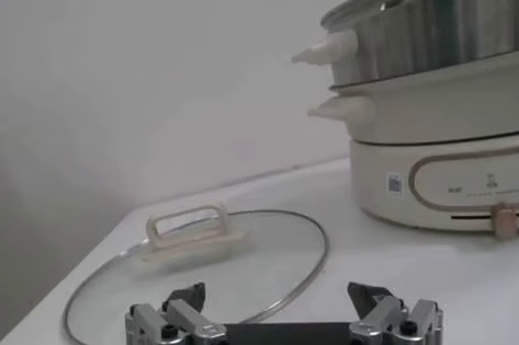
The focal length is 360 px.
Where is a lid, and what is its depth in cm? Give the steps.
Position in the image: (251, 252)
Opposite edges: (66, 307), (326, 237)
Apparent size = √((326 - 66)² + (307 - 237)²) = 269 px
Physical size ≈ 29.3 cm
Distance from the camera = focal length · physical size / apparent size = 360 · 29.3 / 269 = 39.2 cm
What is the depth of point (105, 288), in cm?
40.8
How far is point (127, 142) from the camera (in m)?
0.72
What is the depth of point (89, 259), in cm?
52.6
